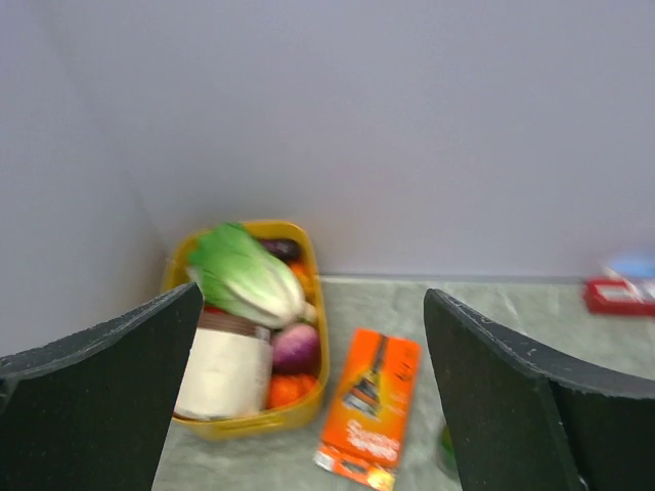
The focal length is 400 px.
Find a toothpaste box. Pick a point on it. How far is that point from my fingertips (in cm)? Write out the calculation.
Where the fingertips would meet: pixel (310, 295), depth ~ 14.9 cm
Toothpaste box: pixel (360, 447), depth ~ 50.7 cm
Forward = object depth - fingertip depth = 50.7 - 14.9 = 35.8 cm
Right of the fingertips ~ 5.0 cm
Down from the fingertips ~ 23.6 cm
Straight-line distance = sqrt(forward**2 + right**2 + down**2) = sqrt(35.8**2 + 5.0**2 + 23.6**2) = 43.2 cm
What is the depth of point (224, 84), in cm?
47.3
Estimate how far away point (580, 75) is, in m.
0.442
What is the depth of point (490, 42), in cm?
42.3
